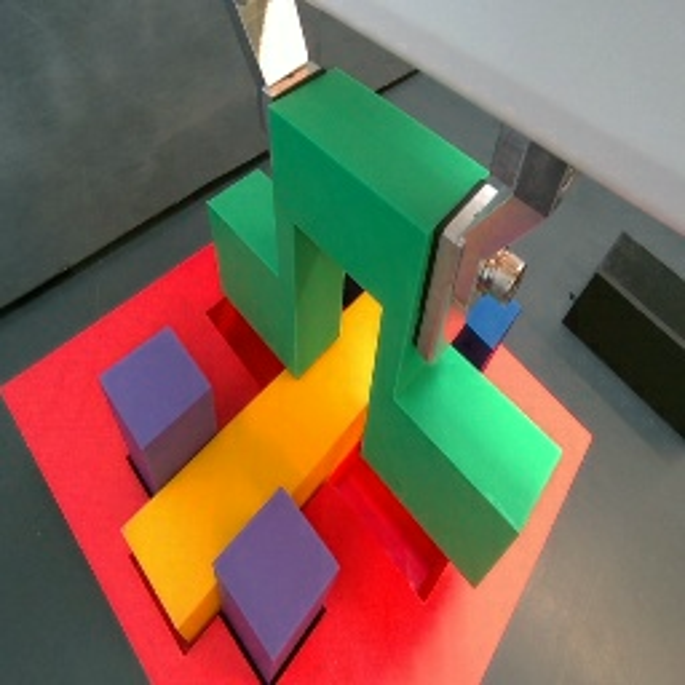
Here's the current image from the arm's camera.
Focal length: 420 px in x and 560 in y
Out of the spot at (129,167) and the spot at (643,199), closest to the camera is the spot at (643,199).
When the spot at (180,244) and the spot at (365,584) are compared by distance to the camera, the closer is the spot at (365,584).
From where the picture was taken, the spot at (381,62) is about 475 millimetres away.
